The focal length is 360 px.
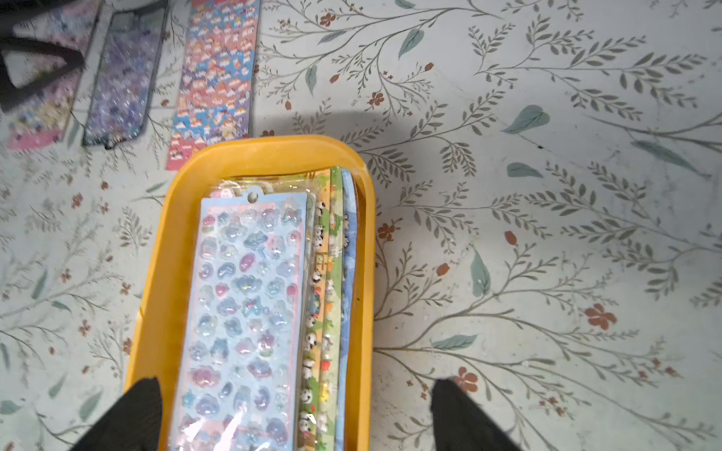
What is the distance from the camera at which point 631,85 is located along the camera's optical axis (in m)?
0.288

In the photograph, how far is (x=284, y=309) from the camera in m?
0.238

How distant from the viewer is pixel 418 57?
0.323 metres

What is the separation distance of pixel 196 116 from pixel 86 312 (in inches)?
8.47

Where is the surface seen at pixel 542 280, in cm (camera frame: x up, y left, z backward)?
(-3.2, -11.6, -26.6)

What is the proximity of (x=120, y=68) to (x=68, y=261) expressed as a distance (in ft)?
0.744

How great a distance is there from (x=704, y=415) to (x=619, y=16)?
0.828 ft

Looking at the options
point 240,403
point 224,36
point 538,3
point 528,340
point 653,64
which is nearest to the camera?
point 240,403

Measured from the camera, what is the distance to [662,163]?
10.72 inches

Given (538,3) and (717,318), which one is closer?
(717,318)

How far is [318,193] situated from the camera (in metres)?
0.265

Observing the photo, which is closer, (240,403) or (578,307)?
(240,403)

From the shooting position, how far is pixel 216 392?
239 mm

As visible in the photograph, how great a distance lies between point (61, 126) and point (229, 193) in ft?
1.009

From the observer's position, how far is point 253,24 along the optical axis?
0.367 m

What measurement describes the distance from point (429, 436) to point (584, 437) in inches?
3.39

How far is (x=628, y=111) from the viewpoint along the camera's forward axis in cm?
28.3

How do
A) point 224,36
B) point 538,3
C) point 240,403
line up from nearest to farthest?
1. point 240,403
2. point 538,3
3. point 224,36

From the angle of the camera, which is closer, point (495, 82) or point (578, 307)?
point (578, 307)

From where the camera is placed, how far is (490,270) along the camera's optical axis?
272 mm

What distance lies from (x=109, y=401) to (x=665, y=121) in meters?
0.474

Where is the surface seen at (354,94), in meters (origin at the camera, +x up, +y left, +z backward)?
(0.113, 0.009, -0.326)

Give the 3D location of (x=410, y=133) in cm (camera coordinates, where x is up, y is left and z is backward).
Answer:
(7.3, -3.8, -30.7)
